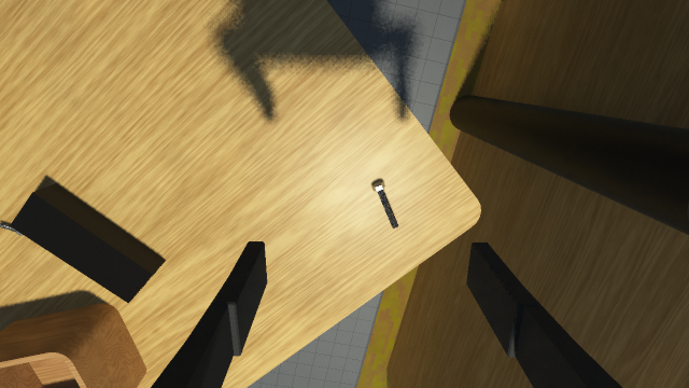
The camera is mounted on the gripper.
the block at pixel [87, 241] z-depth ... 28.7 centimetres
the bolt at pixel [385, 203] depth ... 29.9 centimetres
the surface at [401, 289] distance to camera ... 108.0 centimetres
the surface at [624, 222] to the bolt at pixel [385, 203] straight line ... 28.9 centimetres
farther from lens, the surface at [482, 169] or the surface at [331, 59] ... the surface at [482, 169]
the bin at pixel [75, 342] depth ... 28.8 centimetres
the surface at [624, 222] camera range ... 39.5 centimetres
